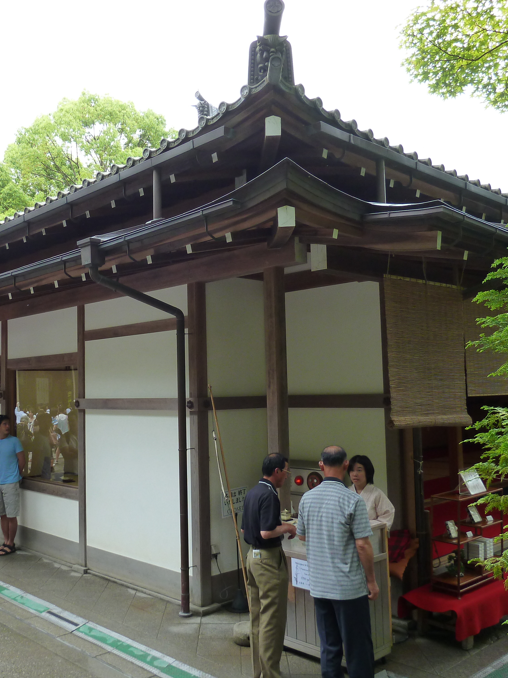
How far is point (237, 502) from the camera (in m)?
5.551
